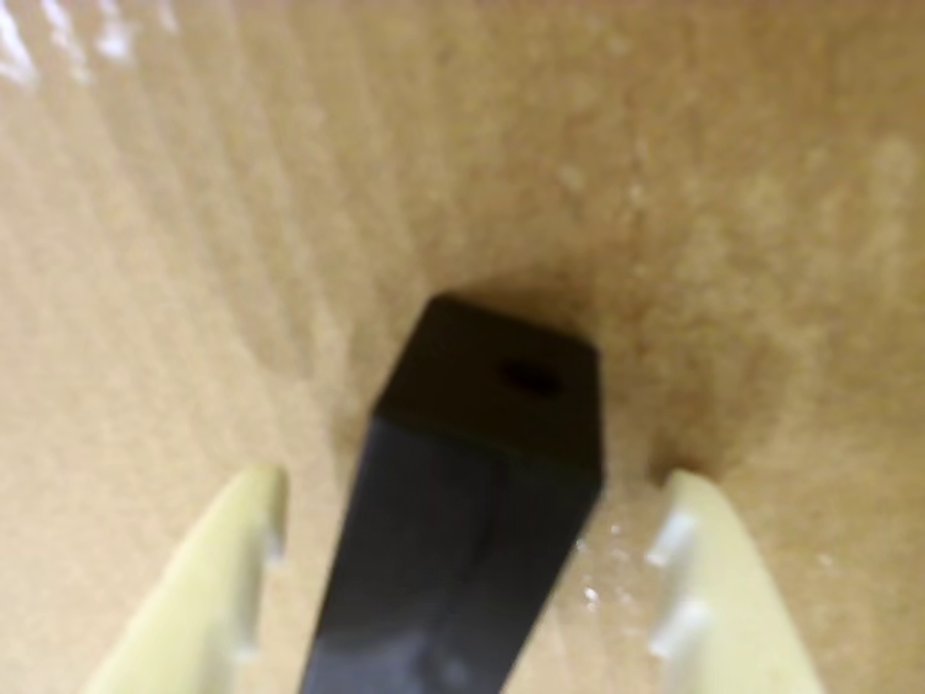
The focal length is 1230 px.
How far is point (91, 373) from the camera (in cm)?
10.6
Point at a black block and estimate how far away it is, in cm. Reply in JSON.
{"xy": [480, 477], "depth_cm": 8.4}
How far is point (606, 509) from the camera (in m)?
0.104
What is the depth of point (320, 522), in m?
0.111
